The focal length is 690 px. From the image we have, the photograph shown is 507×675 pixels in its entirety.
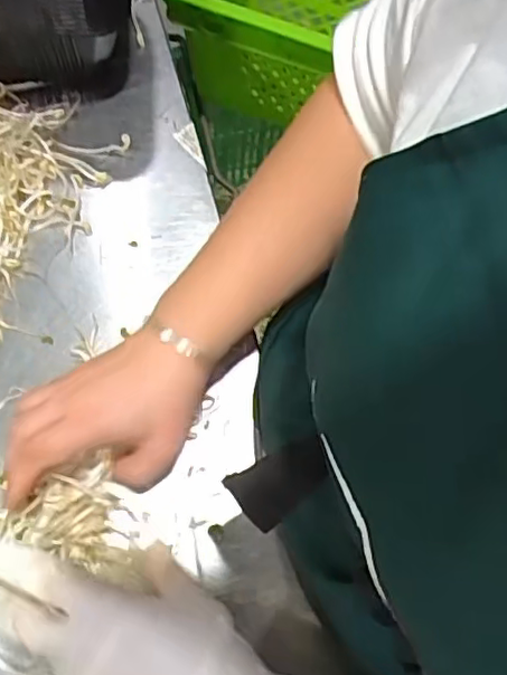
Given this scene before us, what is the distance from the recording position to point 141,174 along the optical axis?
48.2cm

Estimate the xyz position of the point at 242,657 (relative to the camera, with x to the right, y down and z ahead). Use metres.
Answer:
(-0.005, 0.147, 0.314)

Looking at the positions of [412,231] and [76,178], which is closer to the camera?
[412,231]

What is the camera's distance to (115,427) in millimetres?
359

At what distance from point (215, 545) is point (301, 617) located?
0.062 metres

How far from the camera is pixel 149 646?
12.09 inches

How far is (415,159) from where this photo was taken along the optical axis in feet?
0.792

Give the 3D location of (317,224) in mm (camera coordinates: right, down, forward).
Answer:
(34, -61, 374)

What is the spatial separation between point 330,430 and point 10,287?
275mm

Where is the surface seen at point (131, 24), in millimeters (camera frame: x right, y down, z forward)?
(-93, -238, 523)

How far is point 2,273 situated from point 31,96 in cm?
15.2

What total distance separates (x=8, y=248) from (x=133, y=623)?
0.256m

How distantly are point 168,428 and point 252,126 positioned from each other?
2.236ft

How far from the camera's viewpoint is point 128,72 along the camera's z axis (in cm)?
52.4

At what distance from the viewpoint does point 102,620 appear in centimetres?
31.7

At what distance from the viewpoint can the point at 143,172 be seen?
0.483 metres

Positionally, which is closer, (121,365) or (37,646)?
(37,646)

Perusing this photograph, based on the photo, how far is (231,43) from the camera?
0.683 metres

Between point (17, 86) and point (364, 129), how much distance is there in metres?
0.279

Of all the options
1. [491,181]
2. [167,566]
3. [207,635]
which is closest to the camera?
[491,181]

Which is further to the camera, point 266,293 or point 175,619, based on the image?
point 266,293

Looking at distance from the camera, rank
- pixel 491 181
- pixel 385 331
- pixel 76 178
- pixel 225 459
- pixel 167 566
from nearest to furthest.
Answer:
1. pixel 491 181
2. pixel 385 331
3. pixel 167 566
4. pixel 225 459
5. pixel 76 178

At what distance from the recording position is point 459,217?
0.727ft
